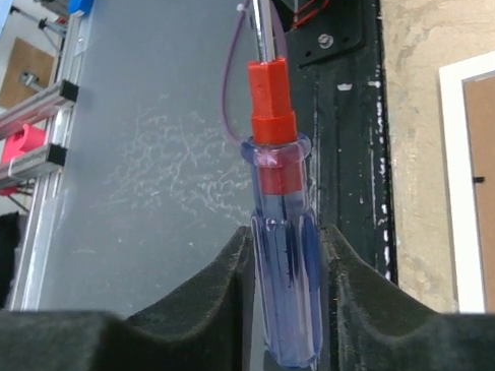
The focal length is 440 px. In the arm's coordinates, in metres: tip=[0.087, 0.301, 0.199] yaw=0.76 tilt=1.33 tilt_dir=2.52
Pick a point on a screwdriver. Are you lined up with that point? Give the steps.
Screwdriver: at (276, 148)
Going straight down, the gripper lands at: (459, 290)
Gap right in the image ≈ 0.019 m, ignoring height (the point only appears left of the landing spot because of the viewpoint)
Gap up in the image ≈ 0.014 m
Image right, in the arm's axes = (cos(yaw), sin(yaw)) = (cos(0.76), sin(0.76)) = (0.725, 0.689)
Image up, in the arm's axes = (-sin(yaw), cos(yaw)) = (-0.689, 0.725)
Move = gap right * image right + gap up * image up = 0.019 * (0.725, 0.689) + 0.014 * (-0.689, 0.725) = (0.004, 0.023) m
Target = tip + move = (0.087, 0.301) + (0.004, 0.023) = (0.091, 0.324) m
Distance to move = sqrt(0.004^2 + 0.023^2) = 0.023 m
Lined up (within 0.02 m)? 0.023 >= 0.02, so no
